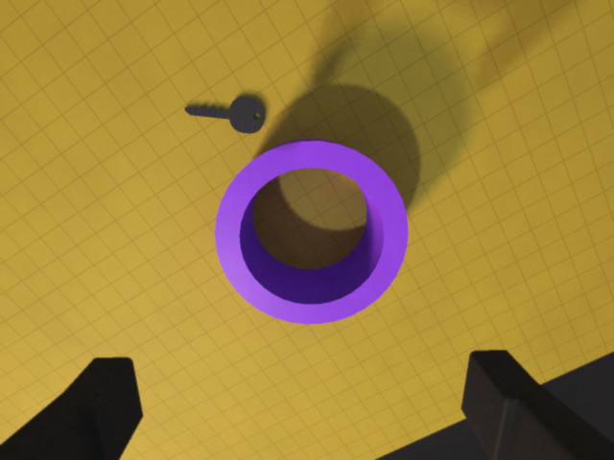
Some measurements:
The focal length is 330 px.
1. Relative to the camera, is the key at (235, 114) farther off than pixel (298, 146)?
yes
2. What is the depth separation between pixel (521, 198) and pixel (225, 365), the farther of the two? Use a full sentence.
The distance from the camera to pixel (225, 365) minus the distance to pixel (521, 198) comes out to 3.5 centimetres.
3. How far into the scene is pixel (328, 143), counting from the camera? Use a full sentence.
The distance between the lens and pixel (328, 143) is 15.9 centimetres.
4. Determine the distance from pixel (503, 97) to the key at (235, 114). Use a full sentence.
A string stretched from pixel (503, 97) to the key at (235, 114) would measure 16.2 centimetres.
